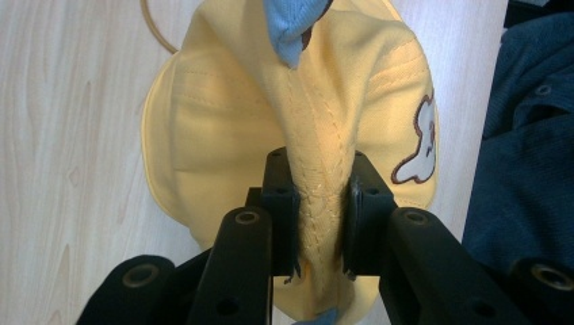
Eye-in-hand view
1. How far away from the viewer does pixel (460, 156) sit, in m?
0.292 m
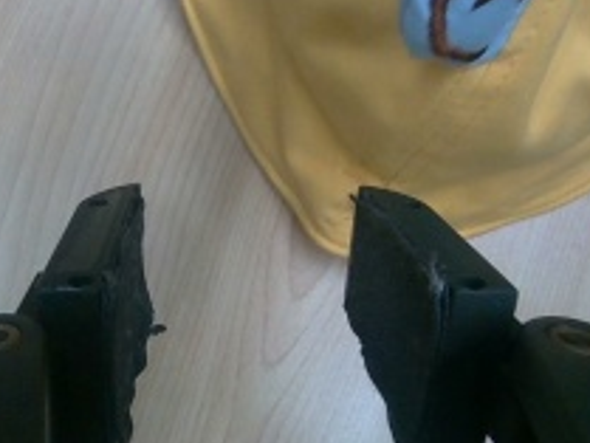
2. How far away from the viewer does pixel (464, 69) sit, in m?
0.160 m
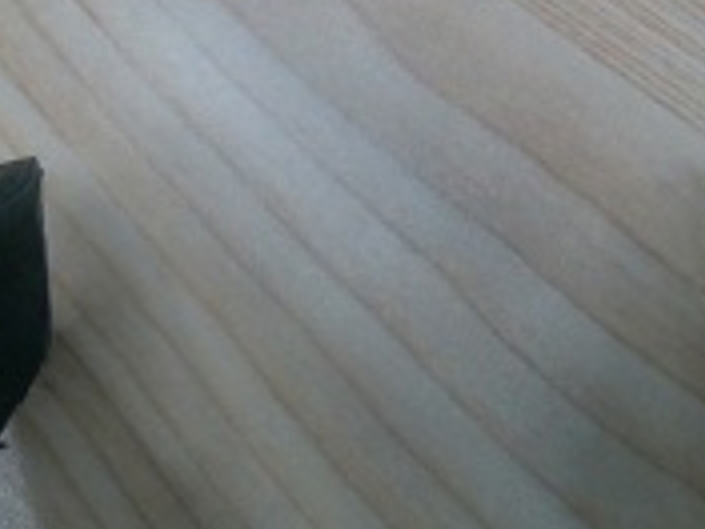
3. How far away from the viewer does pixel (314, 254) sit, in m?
0.147 m
